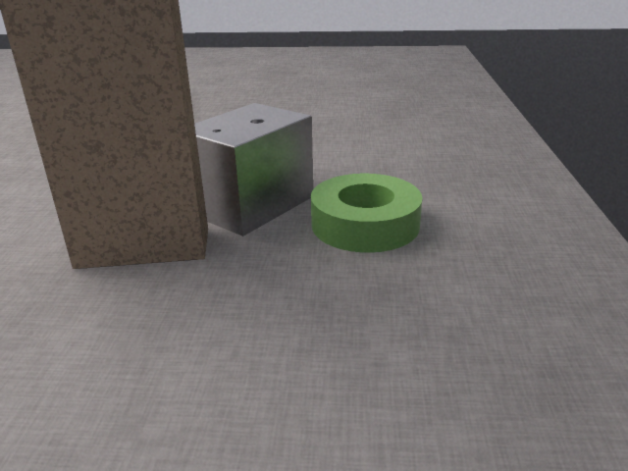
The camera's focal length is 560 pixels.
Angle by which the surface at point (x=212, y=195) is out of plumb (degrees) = 0
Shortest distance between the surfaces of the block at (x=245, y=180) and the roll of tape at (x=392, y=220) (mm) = 17
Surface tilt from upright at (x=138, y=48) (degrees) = 0
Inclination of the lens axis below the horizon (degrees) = 30
